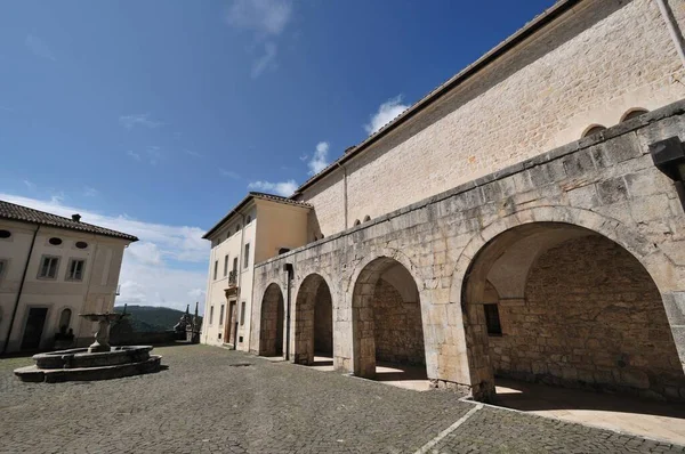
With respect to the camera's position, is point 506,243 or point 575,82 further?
point 575,82

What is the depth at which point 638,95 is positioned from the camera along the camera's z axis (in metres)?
7.45

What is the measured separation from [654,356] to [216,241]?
22.8 metres

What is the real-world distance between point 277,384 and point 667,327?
8.17m

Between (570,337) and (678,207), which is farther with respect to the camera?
(570,337)

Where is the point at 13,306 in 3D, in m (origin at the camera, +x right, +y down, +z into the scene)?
(-17.61, 4.24, 16.55)

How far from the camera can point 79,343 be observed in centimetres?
1784

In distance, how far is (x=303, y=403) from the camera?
5.85 meters

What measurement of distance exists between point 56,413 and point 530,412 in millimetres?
8157

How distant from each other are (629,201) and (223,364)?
12.0 m

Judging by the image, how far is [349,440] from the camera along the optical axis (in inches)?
159

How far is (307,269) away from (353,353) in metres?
3.49

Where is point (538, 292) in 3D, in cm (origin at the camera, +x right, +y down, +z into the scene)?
(494, 166, 781)

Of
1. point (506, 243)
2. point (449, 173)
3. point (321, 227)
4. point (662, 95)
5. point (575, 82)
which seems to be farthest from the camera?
point (321, 227)

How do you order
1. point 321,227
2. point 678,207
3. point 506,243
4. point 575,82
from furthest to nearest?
point 321,227, point 575,82, point 506,243, point 678,207

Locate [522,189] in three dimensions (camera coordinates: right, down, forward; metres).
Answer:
(3.07, -0.63, 5.28)

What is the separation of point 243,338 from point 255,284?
3152 mm

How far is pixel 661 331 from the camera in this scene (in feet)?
19.5

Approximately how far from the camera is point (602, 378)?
6.64m

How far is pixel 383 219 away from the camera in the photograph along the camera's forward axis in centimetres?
806

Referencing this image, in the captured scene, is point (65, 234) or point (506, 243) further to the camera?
point (65, 234)

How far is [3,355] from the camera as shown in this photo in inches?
594

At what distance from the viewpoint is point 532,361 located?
779 centimetres
